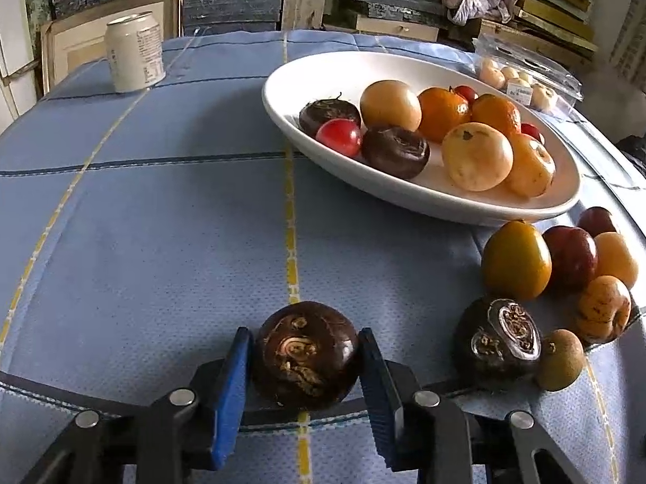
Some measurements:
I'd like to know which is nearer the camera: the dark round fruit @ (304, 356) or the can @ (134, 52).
The dark round fruit

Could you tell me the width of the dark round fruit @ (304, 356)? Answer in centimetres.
3.8 cm

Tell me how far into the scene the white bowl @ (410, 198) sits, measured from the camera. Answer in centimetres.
14.7 cm

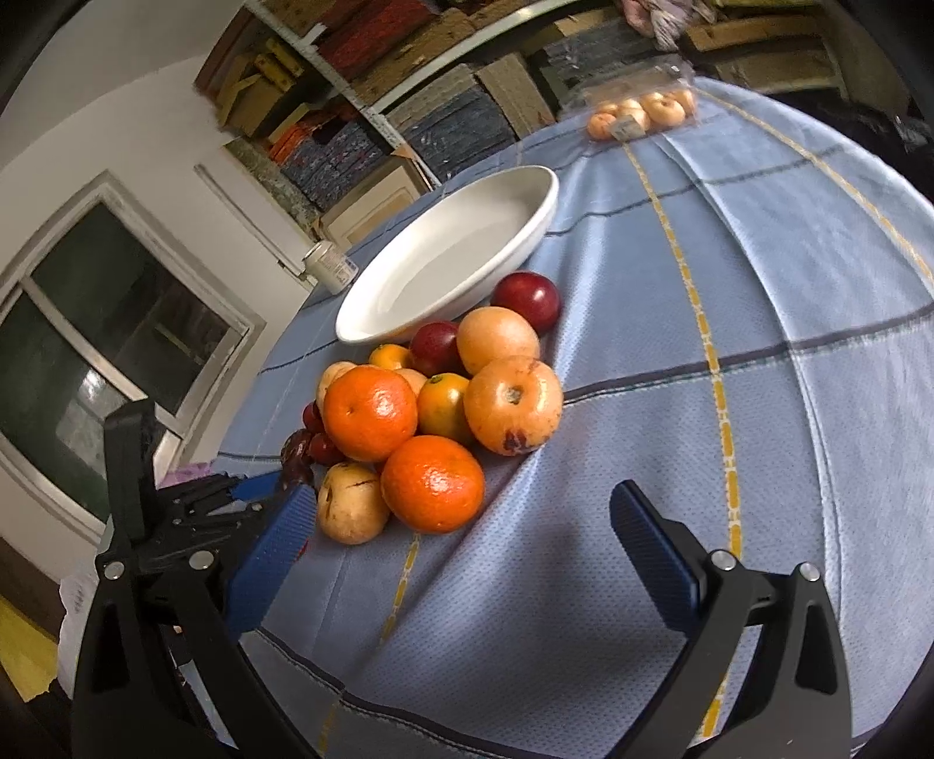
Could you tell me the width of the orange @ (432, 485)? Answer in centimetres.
4.5 cm

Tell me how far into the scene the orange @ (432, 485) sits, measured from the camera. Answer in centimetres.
14.3 cm

